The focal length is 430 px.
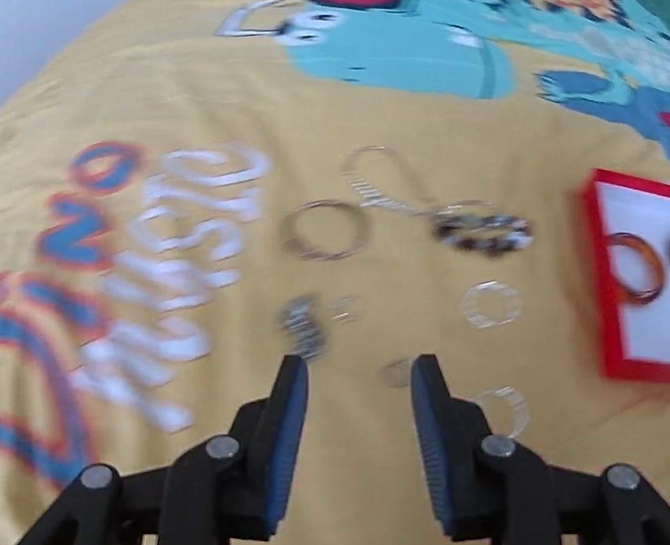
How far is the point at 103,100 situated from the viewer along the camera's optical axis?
19.96 inches

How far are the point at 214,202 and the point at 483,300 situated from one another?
0.820 feet

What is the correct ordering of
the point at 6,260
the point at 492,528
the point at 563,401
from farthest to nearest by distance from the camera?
1. the point at 6,260
2. the point at 563,401
3. the point at 492,528

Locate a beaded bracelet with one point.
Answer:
(484,230)

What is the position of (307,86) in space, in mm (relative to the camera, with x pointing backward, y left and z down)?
(-486, 36, -227)

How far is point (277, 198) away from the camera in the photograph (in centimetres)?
38.3

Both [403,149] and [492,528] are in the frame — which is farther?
[403,149]

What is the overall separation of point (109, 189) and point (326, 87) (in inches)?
11.00

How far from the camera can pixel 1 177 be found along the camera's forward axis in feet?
1.44

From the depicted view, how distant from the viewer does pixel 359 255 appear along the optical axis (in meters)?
0.35

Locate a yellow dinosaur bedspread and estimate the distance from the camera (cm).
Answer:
[228,102], 47.2 cm

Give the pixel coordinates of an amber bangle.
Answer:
(636, 268)

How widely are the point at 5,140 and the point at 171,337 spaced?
511mm

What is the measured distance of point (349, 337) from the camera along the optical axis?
0.30 m

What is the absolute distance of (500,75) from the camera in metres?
0.50

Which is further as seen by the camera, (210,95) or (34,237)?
(210,95)

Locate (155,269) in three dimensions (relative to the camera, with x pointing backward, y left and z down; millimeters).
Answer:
(-330, 149, -1)

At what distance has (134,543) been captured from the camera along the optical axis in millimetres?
65

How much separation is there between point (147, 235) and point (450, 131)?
320mm

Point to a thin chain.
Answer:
(380, 185)

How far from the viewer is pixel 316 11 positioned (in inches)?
25.28
